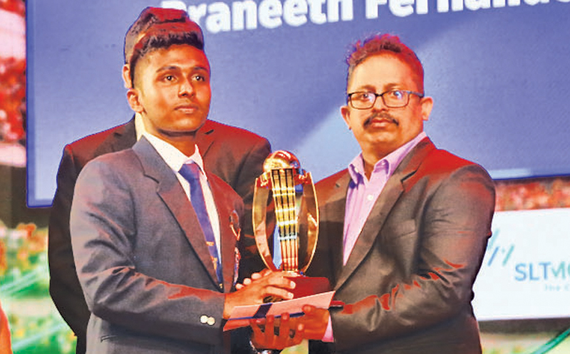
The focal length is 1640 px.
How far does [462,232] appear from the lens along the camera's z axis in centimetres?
584

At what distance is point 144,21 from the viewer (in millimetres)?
6634

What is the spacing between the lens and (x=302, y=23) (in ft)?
22.0

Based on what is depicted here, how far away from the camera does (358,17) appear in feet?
21.5

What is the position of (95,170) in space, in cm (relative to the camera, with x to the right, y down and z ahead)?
(-72, -2, 624)

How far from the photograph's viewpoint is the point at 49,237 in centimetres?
685

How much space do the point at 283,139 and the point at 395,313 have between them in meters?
1.07

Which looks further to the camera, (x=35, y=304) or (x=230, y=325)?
(x=35, y=304)

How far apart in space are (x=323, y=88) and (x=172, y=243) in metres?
0.93

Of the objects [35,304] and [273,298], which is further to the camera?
[35,304]

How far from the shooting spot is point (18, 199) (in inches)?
278

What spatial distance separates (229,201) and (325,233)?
1.39ft

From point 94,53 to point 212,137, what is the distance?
73cm

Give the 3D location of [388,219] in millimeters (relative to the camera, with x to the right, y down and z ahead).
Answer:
(381, 157, 6023)

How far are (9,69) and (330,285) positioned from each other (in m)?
1.93

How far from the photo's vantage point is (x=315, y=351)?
20.2ft

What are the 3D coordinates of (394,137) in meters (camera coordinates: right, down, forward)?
(0.41, -0.15, 6.15)

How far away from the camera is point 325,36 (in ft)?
21.6

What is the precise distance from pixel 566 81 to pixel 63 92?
2.19 metres

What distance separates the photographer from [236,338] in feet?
20.3
